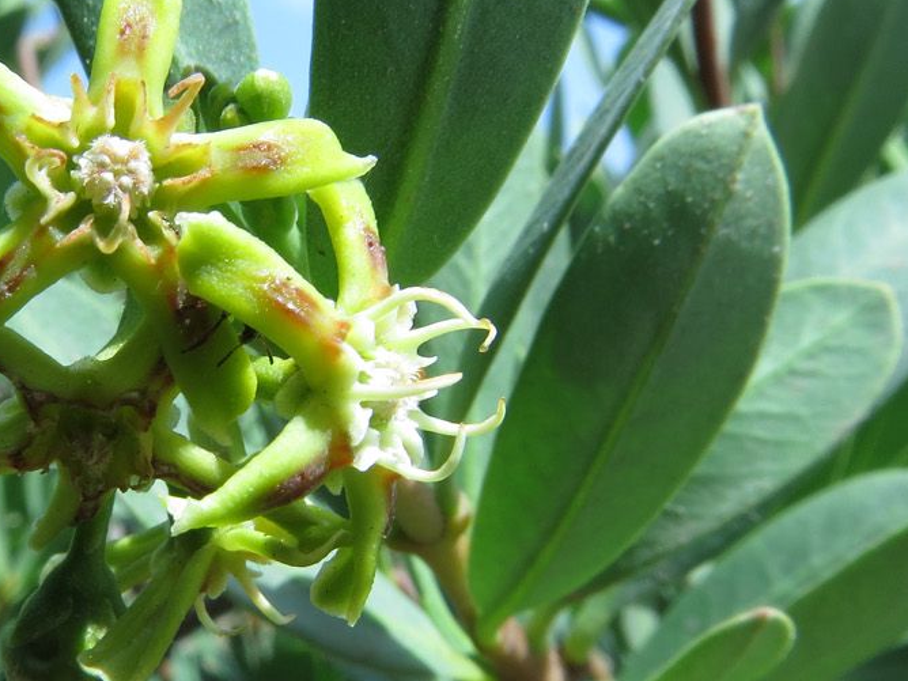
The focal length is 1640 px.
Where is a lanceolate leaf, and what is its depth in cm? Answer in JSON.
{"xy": [598, 140], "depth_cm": 10.7}
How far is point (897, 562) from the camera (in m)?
0.141
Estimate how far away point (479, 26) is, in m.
0.108
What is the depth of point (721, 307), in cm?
12.0
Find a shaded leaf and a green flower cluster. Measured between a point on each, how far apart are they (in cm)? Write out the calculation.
Shaded leaf: at (632, 363), depth ≈ 12.3 cm
Green flower cluster: at (170, 352), depth ≈ 9.4 cm
Difference across the image ≈ 3.3 cm
Depth difference = 12.3 − 9.4 = 2.9 cm
Total distance = √(difference across the image² + depth difference²) = √(3.3² + 2.9²) = 4.4 cm
